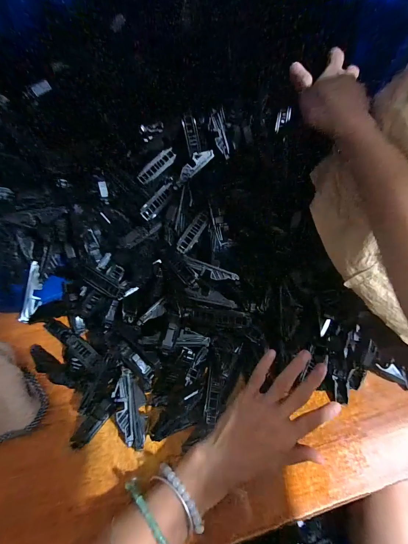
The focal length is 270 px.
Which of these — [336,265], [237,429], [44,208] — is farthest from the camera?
[44,208]

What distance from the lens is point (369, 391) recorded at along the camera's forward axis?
13.40 inches

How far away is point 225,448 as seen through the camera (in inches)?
10.84

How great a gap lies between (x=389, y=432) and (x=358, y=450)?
1.90 inches

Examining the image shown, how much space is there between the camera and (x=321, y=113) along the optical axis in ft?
0.938

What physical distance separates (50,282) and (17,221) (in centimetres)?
9.3

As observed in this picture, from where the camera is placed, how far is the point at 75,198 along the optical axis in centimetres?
38.2

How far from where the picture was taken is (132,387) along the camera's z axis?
0.318 meters

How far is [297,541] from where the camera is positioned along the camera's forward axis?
1.948 feet

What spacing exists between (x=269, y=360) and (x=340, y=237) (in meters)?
0.166

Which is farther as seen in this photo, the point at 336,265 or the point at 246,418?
the point at 336,265

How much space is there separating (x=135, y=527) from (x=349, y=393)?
0.274 meters

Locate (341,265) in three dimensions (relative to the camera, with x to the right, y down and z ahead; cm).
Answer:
(16.2, -0.8, 31.4)

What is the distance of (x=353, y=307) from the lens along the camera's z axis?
34.7 cm

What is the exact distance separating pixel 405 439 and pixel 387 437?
0.020m

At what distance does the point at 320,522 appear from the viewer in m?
0.615

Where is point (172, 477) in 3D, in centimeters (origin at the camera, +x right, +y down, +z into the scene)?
(-3.1, 20.0, 25.9)

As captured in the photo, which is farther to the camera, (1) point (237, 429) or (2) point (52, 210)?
(2) point (52, 210)

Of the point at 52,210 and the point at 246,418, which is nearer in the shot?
the point at 246,418

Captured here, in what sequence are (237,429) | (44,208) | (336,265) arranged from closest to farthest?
(237,429)
(336,265)
(44,208)

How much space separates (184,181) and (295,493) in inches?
15.73

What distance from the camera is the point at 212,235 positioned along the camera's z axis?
38.0 cm

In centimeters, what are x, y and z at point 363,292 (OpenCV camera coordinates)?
(18.3, 2.4, 30.6)
